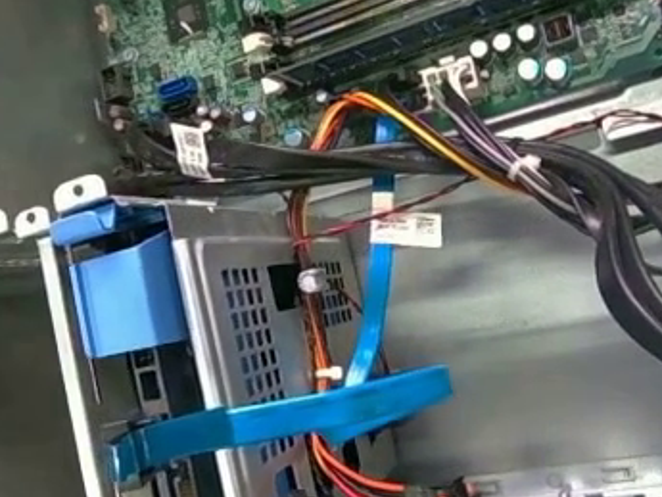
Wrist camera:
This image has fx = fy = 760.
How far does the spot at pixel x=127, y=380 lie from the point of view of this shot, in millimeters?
About 202 mm from the camera.
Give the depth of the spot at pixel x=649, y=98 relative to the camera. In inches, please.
It's 11.5 in away.
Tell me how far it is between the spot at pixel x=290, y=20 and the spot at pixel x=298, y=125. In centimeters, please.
The distance is about 4.5 cm.
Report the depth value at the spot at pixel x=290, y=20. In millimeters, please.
Roughly 326 mm.
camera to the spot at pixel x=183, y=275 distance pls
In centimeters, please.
The depth is 20.3 cm.
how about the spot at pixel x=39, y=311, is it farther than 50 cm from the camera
No.
